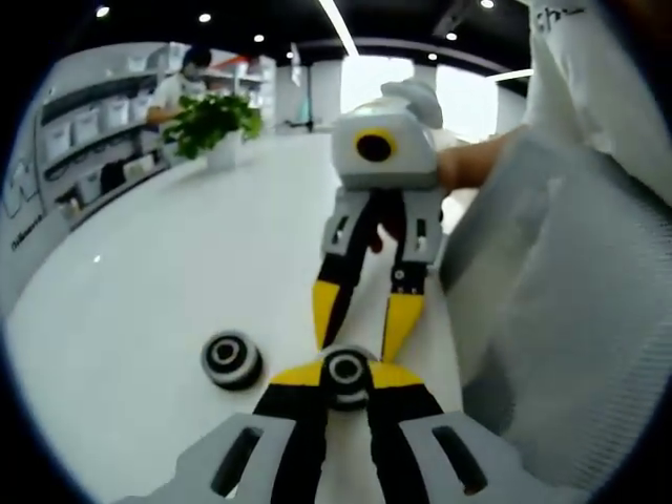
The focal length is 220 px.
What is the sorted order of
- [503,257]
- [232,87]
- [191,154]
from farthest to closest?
[232,87], [191,154], [503,257]

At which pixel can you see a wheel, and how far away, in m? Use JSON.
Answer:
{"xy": [233, 360], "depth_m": 0.117}

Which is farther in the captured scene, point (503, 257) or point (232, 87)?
point (232, 87)

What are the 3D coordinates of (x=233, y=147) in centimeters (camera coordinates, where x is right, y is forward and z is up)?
(-36.5, 62.7, 37.1)

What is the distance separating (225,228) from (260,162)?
1.669ft

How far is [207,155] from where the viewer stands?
23.95 inches

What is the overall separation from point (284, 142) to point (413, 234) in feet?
4.262

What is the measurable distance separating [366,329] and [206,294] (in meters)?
0.156

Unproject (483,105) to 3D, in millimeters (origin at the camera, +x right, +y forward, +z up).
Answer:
(3231, 3433, 3458)

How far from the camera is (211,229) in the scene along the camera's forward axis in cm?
29.9

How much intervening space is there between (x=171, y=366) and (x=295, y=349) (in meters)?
0.106

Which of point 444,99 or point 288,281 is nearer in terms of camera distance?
point 288,281

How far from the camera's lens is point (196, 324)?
0.522 ft

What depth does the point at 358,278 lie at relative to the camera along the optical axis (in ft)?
0.560

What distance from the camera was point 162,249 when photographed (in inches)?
10.03

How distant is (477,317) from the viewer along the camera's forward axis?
0.172m

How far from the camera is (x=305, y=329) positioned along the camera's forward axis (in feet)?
0.542

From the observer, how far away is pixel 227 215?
1.101 ft
